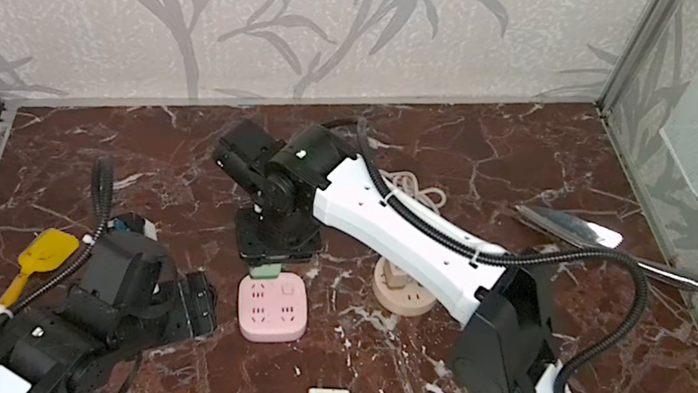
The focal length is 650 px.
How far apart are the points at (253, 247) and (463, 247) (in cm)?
28.2
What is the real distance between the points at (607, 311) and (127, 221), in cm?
72.8
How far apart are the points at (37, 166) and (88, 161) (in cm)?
8.8
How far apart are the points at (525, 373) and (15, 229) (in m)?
0.81
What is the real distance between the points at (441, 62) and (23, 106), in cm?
81.1
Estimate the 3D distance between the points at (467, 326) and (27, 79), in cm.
98.5
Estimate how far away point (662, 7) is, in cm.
108.4
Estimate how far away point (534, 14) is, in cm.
114.3
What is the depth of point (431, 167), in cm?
114.4
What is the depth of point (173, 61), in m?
1.22
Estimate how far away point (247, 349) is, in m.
0.93
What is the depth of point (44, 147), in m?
1.18
